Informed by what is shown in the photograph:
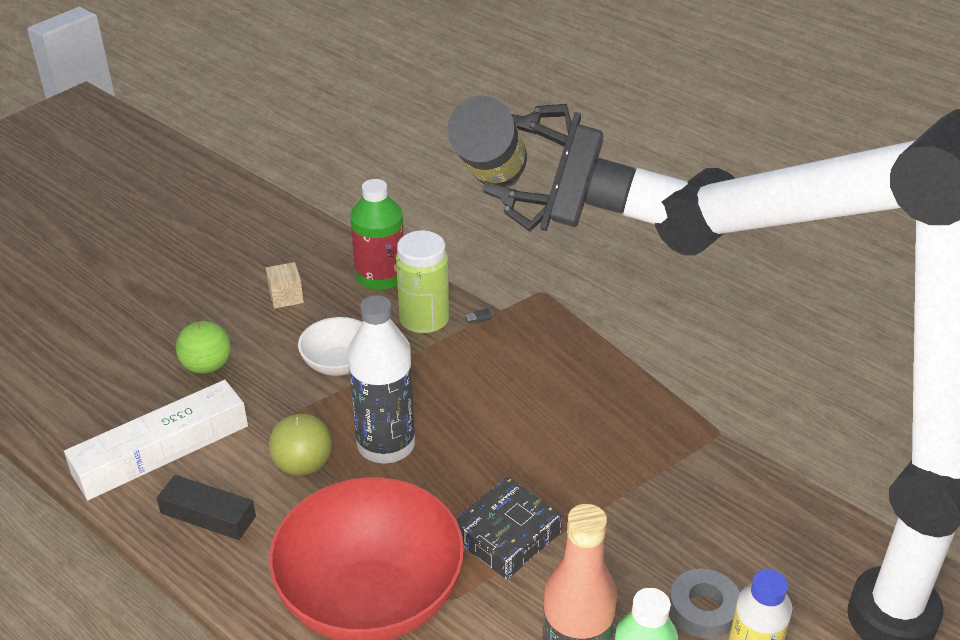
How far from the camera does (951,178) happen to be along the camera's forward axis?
32.58 inches

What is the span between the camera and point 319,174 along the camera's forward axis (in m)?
3.292

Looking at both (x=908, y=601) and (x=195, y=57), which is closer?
(x=908, y=601)

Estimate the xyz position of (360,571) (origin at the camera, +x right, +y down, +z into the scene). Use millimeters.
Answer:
(-117, 247, 1179)

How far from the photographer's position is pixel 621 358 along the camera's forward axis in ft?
4.655

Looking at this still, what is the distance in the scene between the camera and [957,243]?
867 millimetres

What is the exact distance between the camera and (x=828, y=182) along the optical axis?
94.9 cm

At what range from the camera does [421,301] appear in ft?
4.636

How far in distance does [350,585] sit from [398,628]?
117mm

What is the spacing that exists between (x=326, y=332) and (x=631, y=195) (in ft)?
1.483

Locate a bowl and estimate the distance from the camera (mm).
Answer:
[328, 345], 1428 mm

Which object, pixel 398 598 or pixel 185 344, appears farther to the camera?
pixel 185 344

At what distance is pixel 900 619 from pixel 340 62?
2993 mm

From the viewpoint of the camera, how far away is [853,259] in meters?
3.002

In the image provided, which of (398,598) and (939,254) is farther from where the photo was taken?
(398,598)

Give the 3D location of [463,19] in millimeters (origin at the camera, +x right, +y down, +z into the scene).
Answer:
(-55, -996, 3987)

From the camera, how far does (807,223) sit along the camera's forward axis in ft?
10.229

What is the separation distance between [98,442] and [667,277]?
6.252 feet
